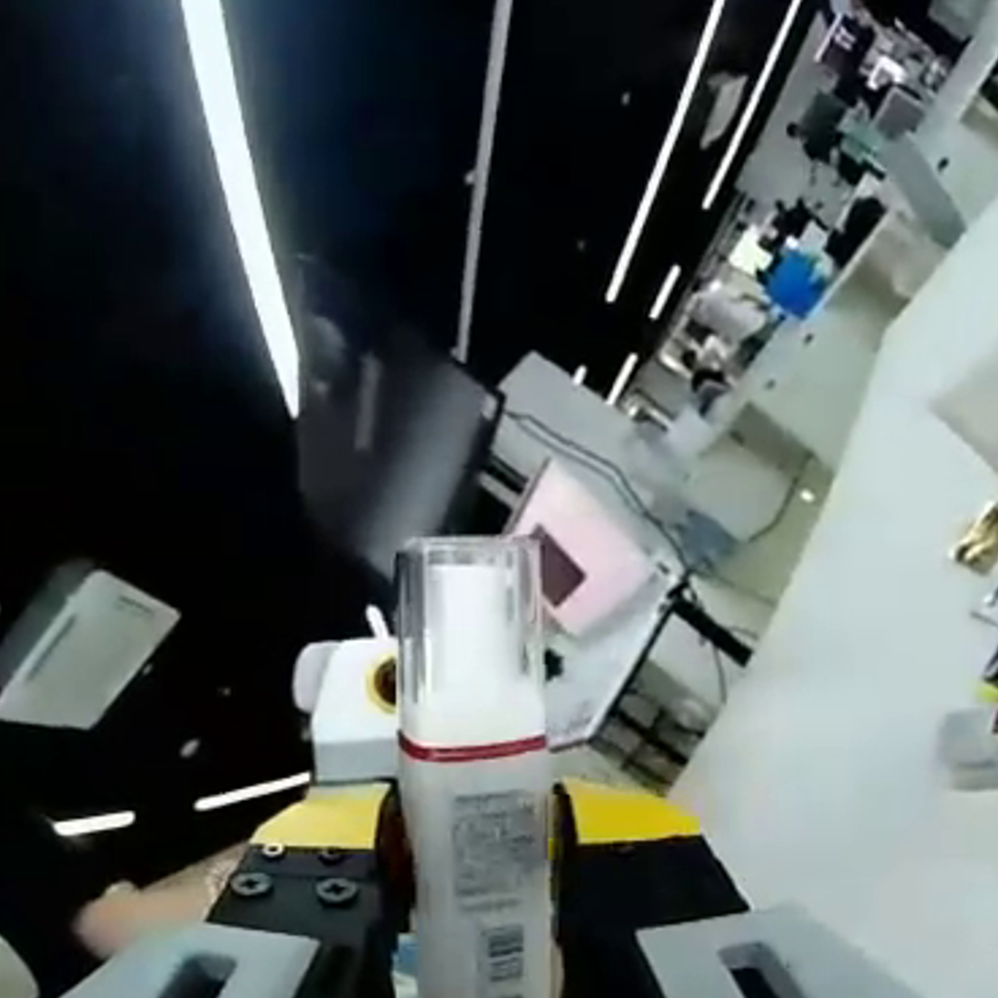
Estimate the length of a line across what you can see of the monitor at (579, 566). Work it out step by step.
Physical size ≈ 22.0 cm
Edges: (524, 500), (615, 608)
Size in the image = √((615 − 524)² + (608 − 500)²) = 141 px
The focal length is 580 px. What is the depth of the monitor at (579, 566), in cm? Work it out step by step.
Distance from the camera = focal length × physical size / size in the image = 580 × 22.0 / 141 = 90.5 cm
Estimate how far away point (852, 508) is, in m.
0.632
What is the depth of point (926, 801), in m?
0.229
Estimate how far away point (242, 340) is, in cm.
241.4
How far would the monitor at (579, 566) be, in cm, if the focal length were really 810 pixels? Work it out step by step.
Distance from the camera = focal length × physical size / size in the image = 810 × 22.0 / 141 = 126.4 cm
